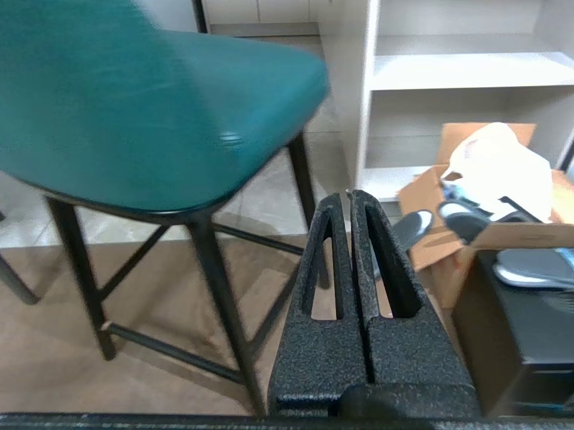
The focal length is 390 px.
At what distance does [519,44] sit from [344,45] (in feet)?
1.636

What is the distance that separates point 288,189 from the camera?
131.7 cm

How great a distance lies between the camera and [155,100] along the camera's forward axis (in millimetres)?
333

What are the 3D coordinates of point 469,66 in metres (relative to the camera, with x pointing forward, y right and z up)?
(0.915, 0.454, 0.369)

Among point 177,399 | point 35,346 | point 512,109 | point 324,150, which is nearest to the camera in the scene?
point 177,399

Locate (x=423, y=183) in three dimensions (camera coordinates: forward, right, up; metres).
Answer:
(0.989, 0.362, 0.085)

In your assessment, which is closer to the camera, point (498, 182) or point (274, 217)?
point (498, 182)

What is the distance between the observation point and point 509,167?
0.830 metres

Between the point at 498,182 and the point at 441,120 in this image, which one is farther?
the point at 441,120

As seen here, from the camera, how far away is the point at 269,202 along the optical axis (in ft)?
4.165

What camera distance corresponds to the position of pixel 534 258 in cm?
68.2

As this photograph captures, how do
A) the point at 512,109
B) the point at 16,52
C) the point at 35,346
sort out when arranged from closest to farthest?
the point at 16,52 → the point at 35,346 → the point at 512,109

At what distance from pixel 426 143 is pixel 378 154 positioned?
0.181m

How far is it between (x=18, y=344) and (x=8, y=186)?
71.0 centimetres

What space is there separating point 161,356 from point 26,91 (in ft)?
2.329

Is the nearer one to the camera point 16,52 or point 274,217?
point 16,52

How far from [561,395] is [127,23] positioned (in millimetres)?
829

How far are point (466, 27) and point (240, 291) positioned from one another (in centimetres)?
98.7

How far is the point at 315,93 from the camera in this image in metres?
0.577

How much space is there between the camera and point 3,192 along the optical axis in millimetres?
1400

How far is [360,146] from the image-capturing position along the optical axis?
964 millimetres

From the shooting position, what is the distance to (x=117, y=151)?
1.202 feet

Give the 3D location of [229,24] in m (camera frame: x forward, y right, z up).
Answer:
(2.432, -0.352, 1.187)
